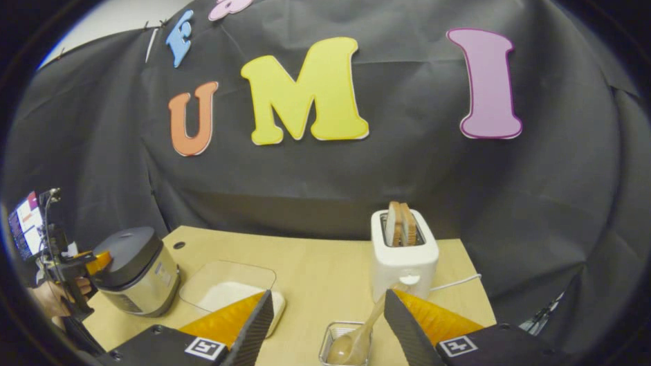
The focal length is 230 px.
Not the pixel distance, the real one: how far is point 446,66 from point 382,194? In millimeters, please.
~412 mm

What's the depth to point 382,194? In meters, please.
Somewhere near 0.584 m.

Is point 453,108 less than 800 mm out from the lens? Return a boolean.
true

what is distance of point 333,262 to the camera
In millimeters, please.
Roughly 623 mm.

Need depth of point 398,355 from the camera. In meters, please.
It's roughly 0.289 m from the lens.

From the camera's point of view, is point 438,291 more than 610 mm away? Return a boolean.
false

